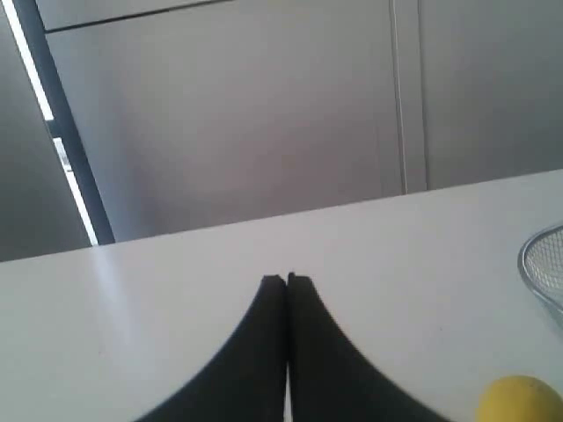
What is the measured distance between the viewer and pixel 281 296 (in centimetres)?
10.1

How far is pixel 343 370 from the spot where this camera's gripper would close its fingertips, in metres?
0.05

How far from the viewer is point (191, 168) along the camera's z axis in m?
1.02

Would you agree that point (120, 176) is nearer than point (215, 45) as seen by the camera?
No

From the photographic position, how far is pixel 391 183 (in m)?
1.04

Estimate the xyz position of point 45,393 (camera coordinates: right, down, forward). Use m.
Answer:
(-0.231, 0.199, 0.430)

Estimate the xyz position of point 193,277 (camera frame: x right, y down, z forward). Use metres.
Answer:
(-0.124, 0.123, 0.622)

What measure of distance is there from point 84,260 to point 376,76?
0.69 metres

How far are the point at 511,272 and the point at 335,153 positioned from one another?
1.847 feet

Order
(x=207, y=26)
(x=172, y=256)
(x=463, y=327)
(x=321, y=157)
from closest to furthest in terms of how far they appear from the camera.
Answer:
(x=463, y=327)
(x=172, y=256)
(x=207, y=26)
(x=321, y=157)

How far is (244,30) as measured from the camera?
3.019 feet

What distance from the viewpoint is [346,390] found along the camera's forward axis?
2.62 inches

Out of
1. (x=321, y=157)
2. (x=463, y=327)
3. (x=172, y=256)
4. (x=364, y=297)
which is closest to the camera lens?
(x=463, y=327)

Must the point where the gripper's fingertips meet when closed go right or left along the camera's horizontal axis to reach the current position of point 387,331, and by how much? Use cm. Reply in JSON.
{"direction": "right", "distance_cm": 10.6}

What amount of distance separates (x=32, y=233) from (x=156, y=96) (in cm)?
43.8

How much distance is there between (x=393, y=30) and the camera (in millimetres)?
923

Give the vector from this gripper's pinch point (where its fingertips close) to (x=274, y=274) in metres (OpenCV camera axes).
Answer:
(-0.010, 0.081, 0.466)

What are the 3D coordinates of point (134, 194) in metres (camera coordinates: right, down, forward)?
(-0.351, 0.008, 1.043)

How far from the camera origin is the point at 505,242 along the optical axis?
0.56 metres

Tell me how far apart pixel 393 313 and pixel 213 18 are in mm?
716

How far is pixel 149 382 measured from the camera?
42.4cm

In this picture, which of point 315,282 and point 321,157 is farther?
point 321,157

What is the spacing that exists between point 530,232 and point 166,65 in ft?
2.49

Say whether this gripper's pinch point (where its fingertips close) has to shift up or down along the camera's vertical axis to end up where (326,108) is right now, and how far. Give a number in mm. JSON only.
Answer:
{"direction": "up", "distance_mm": 219}

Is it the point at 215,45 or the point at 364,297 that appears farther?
the point at 215,45

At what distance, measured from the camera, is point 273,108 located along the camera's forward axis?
0.98 meters

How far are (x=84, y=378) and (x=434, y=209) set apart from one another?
53.4cm
